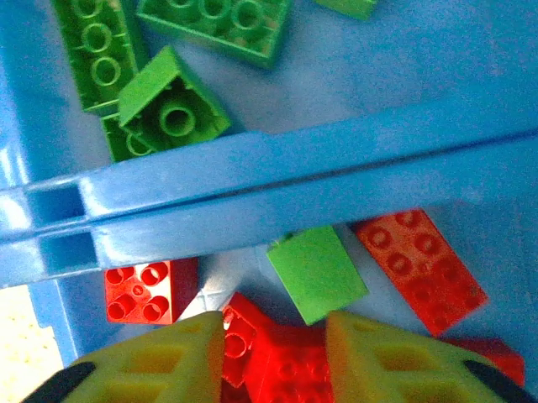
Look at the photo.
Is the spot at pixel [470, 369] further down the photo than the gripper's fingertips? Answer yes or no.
yes
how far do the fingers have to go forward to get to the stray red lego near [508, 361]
approx. 4.3 centimetres
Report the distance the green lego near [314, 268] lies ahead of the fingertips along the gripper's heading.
approx. 4.9 centimetres
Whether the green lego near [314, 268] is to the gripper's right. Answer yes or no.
yes
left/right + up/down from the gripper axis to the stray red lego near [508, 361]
right by 11.6 centimetres, then down by 6.8 centimetres
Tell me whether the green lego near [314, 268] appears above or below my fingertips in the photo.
above
